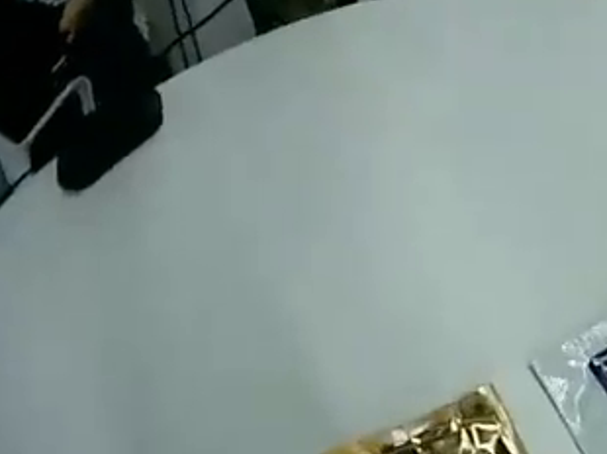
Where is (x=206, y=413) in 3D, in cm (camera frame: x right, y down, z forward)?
(-4.2, 6.9, 14.7)

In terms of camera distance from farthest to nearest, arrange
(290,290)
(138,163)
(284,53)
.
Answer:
1. (284,53)
2. (138,163)
3. (290,290)

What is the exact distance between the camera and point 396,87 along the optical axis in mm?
236

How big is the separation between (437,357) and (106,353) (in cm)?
15.5

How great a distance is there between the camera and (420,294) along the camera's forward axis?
0.149 meters

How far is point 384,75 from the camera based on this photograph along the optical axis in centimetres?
24.7

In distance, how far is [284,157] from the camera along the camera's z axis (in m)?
0.221

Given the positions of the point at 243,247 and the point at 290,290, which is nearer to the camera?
the point at 290,290

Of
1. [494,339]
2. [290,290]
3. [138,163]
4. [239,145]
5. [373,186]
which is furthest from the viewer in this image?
[138,163]

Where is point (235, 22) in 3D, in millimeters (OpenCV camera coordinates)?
(-314, -786, 1463)

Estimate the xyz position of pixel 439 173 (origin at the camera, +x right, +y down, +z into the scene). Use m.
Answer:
(0.061, -0.026, 0.184)

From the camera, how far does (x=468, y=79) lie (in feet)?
0.739

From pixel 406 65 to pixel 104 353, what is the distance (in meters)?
0.238

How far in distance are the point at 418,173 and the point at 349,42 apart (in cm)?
15.5

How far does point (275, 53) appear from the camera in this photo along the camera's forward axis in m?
0.308

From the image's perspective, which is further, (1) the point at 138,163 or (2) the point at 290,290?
(1) the point at 138,163

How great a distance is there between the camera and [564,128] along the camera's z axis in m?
0.182

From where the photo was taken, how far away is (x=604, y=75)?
20.5 centimetres

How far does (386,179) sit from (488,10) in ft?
0.691

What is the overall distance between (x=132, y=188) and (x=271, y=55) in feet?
0.467

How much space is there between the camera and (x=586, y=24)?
25.1 cm

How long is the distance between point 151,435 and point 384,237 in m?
0.129

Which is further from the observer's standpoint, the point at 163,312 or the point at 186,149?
the point at 186,149
